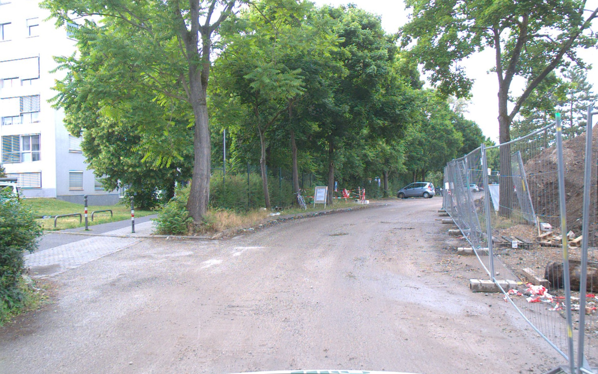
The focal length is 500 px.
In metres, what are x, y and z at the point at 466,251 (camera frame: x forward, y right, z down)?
(10.54, 3.40, 1.34)

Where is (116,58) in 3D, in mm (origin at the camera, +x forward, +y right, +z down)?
(13460, -5002, -3203)

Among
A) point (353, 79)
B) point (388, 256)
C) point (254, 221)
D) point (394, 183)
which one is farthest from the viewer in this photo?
point (394, 183)

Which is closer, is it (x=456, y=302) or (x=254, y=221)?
(x=456, y=302)

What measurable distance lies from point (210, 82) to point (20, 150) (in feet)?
108

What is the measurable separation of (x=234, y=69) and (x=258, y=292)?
34.9 ft

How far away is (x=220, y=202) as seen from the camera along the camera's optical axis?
675 inches

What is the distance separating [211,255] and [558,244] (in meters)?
7.71

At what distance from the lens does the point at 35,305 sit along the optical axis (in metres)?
6.32

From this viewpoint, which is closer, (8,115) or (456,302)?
(456,302)

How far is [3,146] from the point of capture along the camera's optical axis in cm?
4349

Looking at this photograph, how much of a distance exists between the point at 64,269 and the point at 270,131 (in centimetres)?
1679

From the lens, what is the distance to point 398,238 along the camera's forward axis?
1332 centimetres

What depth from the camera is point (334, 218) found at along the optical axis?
20209mm

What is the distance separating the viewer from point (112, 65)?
15530 millimetres

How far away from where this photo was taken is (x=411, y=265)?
30.8 feet

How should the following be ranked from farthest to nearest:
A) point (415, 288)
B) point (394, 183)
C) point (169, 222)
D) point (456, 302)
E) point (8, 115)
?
1. point (394, 183)
2. point (8, 115)
3. point (169, 222)
4. point (415, 288)
5. point (456, 302)

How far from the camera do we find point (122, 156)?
93.9ft

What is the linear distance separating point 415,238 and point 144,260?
22.5ft

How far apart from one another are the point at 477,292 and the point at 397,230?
27.6ft

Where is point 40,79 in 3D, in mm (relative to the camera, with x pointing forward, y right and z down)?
(41949, -21924, -8318)

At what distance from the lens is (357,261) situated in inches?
390

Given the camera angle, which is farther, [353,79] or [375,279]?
[353,79]
